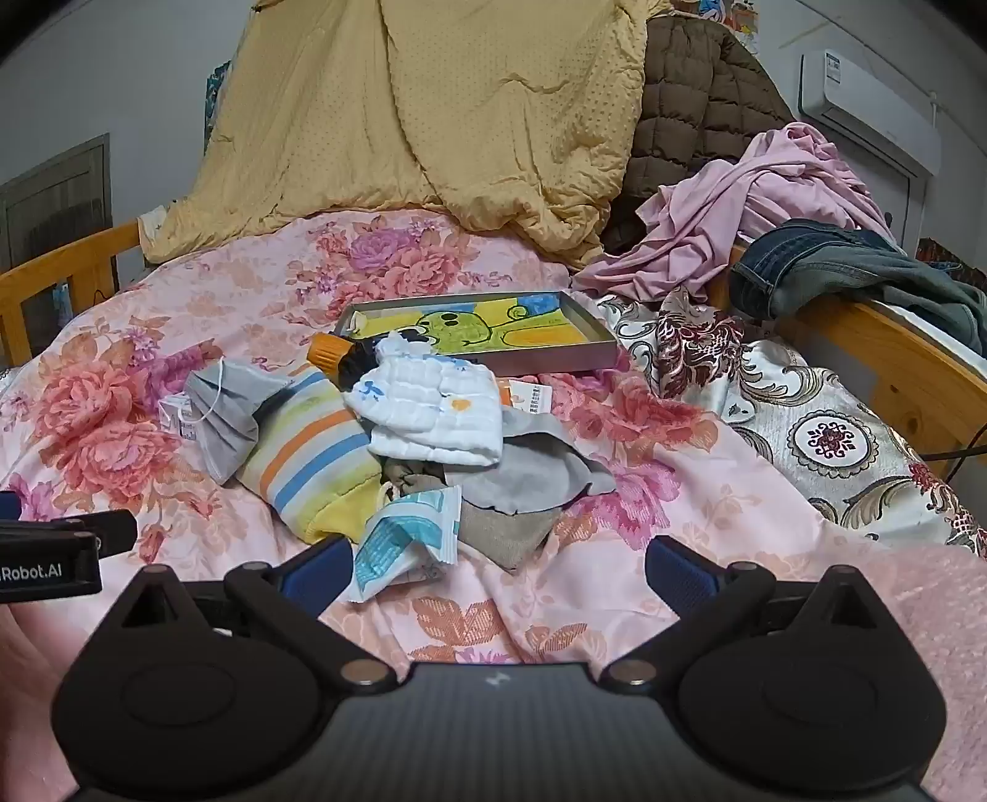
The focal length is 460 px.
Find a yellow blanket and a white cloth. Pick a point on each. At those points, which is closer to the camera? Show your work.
Yellow blanket: at (498, 112), depth ≈ 96.3 cm
White cloth: at (433, 408), depth ≈ 35.5 cm
Compare the depths: 35.5 < 96.3
Answer: white cloth
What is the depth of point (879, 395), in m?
0.346
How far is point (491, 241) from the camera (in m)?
0.866
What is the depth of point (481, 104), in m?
0.959
